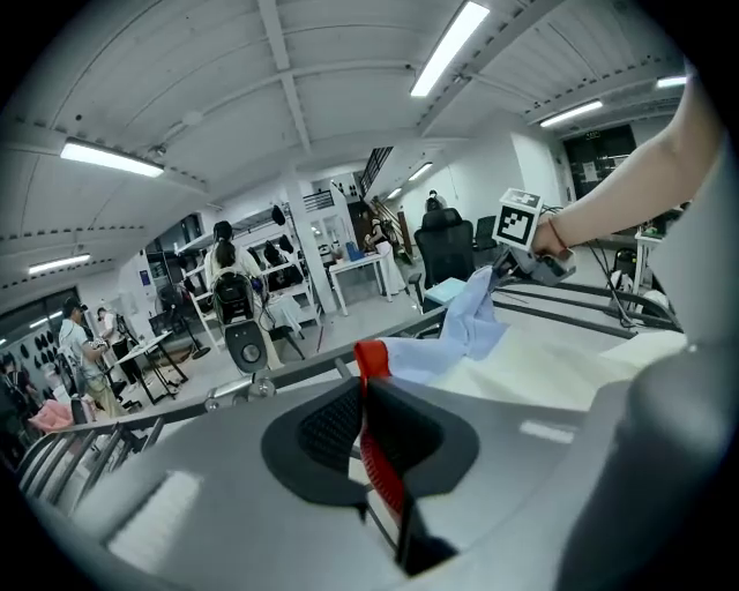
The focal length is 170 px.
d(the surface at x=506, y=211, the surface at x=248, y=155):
11 feet
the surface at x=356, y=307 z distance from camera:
10 feet
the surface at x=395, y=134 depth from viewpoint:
8 feet
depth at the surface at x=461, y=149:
10 feet
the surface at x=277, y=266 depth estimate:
7 feet
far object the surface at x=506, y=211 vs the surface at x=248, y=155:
the surface at x=248, y=155
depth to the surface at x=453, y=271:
5 feet
